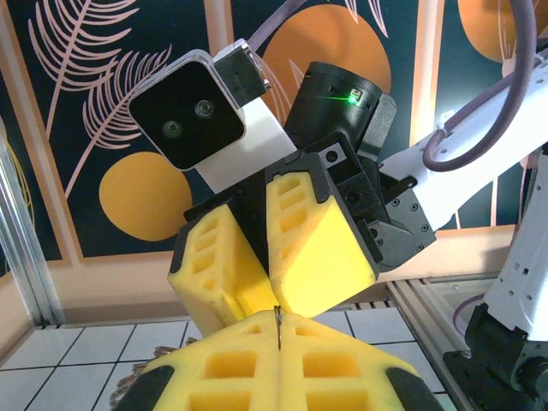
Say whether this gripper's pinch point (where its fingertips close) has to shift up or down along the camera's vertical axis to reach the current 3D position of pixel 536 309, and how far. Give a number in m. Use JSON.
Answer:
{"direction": "down", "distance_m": 0.071}

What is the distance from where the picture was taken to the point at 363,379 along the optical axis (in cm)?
6.1

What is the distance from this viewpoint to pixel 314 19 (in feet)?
1.816

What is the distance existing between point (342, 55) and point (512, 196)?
442 millimetres

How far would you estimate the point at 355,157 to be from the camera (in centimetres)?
17.2

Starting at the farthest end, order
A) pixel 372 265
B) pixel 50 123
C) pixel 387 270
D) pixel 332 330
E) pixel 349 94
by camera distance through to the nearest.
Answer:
pixel 50 123, pixel 387 270, pixel 349 94, pixel 372 265, pixel 332 330

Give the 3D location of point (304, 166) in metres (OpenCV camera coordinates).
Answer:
(0.013, -0.017, 0.143)

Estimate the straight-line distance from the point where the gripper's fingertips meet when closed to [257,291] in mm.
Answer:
35

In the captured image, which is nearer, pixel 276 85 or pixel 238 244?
pixel 238 244

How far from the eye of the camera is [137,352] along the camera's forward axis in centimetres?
57.9

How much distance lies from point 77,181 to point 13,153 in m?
0.118

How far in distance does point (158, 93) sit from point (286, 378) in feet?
0.440

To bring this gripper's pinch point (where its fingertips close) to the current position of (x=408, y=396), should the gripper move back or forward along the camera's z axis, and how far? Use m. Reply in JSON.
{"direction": "back", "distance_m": 0.038}

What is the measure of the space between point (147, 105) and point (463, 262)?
0.751m

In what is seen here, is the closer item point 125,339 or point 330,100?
point 330,100

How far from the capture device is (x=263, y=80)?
0.160m

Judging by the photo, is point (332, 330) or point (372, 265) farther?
point (372, 265)

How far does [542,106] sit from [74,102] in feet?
2.134

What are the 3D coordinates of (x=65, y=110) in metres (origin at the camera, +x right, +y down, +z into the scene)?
(-0.363, -0.169, 0.589)

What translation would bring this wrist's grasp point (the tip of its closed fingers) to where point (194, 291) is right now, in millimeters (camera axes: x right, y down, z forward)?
(-27, -7, 17)

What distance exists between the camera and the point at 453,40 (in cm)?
57.3

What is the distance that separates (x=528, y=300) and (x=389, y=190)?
22.4 cm

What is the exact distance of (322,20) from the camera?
21.83 inches

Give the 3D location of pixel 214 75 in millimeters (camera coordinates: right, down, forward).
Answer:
(-26, -59, 151)

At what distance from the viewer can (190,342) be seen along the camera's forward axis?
0.593m

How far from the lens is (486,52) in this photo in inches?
22.91

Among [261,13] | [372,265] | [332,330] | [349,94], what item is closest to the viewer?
[332,330]
